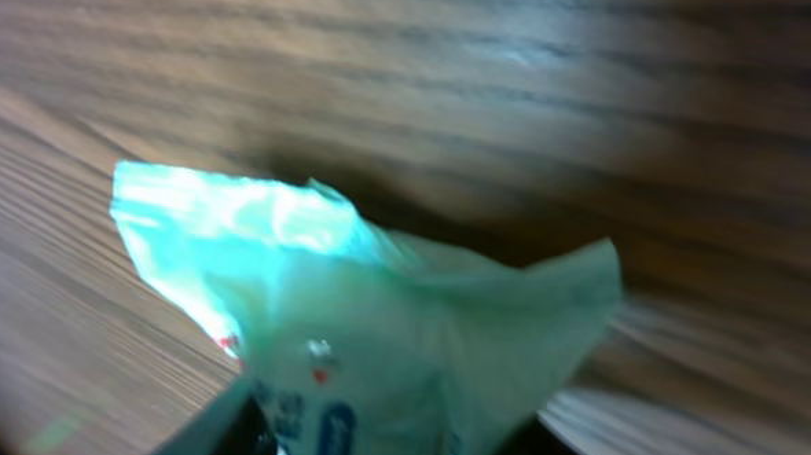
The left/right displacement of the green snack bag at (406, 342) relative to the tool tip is 0.3 inches right.
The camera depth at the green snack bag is 3.0 inches.
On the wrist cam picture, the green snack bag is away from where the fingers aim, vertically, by 0.8 inches up.
